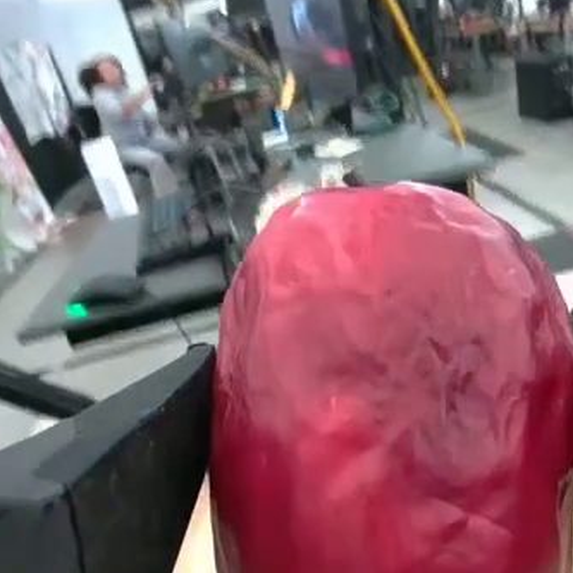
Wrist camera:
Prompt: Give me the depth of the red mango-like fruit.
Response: 7.6 centimeters

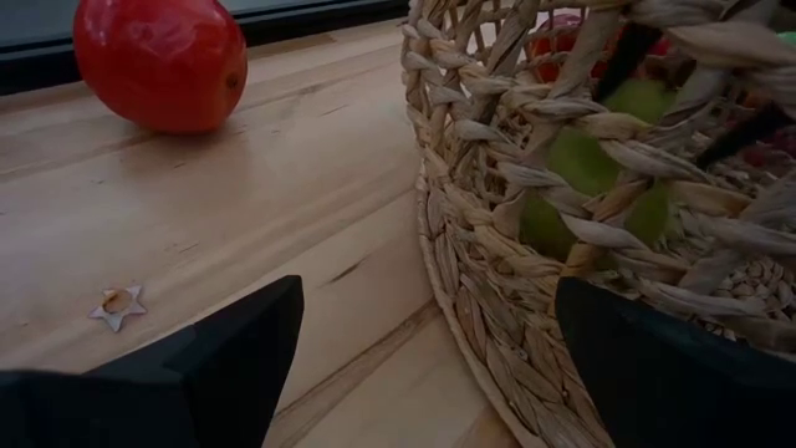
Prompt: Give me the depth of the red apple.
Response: 20.1 centimeters

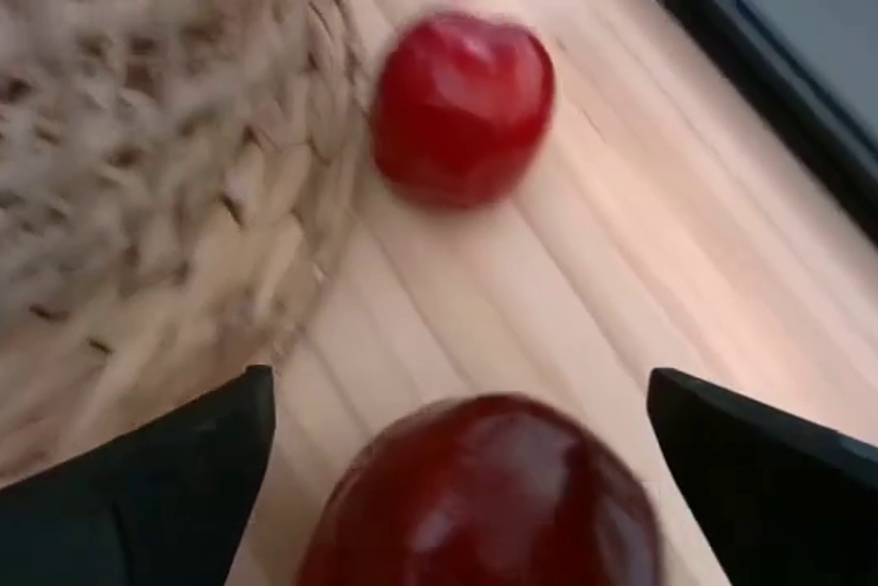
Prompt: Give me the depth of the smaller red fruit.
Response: 15.8 centimeters

